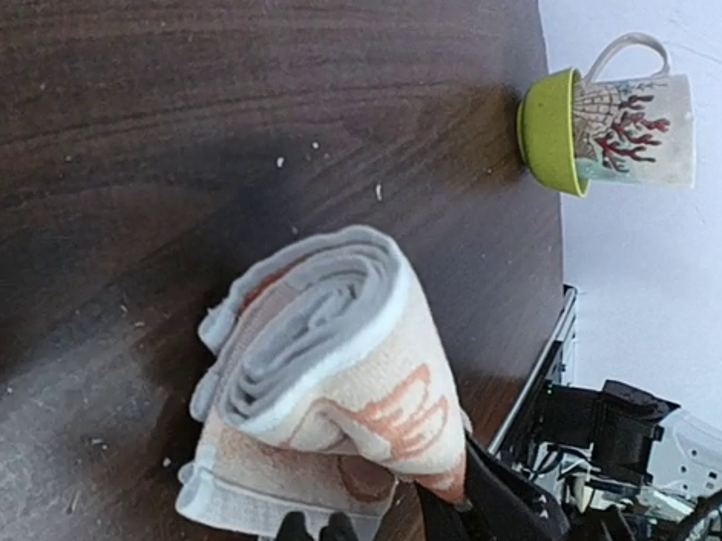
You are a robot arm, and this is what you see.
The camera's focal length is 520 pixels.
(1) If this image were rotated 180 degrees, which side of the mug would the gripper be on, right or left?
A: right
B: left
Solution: A
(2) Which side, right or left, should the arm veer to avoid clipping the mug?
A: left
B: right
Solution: A
